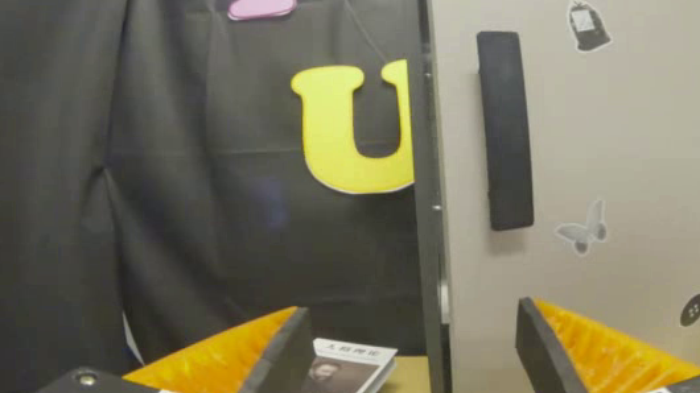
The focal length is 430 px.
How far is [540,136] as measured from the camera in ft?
1.188

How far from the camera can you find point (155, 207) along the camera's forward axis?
101.4cm

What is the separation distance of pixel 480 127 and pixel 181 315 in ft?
3.260

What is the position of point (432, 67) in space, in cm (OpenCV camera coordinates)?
(7.8, -13.8, 37.7)

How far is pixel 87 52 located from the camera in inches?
35.38

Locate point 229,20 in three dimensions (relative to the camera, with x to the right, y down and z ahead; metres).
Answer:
(-0.339, -0.509, 0.999)

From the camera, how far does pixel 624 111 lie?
1.129ft

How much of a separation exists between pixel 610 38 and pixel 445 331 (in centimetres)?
38.6

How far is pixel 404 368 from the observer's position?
2.913 feet

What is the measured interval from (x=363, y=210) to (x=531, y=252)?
60.2 cm

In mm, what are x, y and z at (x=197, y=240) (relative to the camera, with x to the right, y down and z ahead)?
(-385, 141, 1022)

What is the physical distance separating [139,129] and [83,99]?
7.05 inches

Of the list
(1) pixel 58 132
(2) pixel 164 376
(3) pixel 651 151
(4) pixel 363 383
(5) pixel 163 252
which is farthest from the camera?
(5) pixel 163 252

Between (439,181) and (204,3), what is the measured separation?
0.969 m

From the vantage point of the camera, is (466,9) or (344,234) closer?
(466,9)

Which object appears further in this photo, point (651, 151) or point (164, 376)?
point (651, 151)

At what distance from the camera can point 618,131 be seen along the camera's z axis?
1.141 feet

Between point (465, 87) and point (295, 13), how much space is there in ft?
2.572

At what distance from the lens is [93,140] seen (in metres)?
0.945

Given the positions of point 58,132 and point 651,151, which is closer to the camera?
point 651,151

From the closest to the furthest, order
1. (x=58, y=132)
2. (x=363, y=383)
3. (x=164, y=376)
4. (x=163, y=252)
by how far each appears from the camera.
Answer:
(x=164, y=376)
(x=363, y=383)
(x=58, y=132)
(x=163, y=252)

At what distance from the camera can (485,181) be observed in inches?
14.80

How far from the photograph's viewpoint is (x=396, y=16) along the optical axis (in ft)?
3.107
